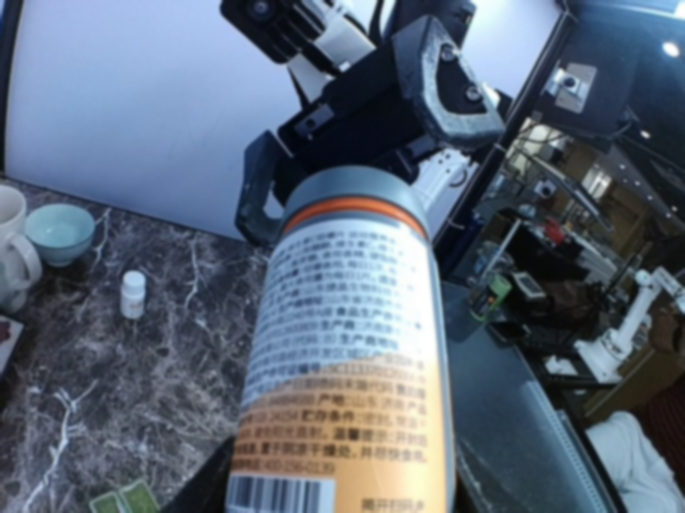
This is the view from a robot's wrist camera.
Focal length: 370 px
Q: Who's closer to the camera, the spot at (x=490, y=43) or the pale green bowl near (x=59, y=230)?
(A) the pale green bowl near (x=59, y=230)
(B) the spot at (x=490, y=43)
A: A
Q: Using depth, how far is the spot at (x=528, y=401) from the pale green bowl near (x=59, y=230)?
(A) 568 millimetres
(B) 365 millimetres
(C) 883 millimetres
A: C
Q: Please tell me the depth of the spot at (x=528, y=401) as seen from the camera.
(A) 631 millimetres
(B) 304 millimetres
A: A
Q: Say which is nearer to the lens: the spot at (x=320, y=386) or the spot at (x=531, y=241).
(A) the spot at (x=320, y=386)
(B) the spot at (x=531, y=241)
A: A
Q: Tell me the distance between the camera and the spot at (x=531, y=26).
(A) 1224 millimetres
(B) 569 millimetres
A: B
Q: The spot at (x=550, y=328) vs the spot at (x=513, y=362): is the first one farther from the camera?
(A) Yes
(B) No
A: A
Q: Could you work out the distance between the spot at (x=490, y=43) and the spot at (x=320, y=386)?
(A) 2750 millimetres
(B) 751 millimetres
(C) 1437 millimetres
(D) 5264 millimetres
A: B
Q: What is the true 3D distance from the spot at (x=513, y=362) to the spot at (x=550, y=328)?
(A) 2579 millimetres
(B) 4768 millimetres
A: A
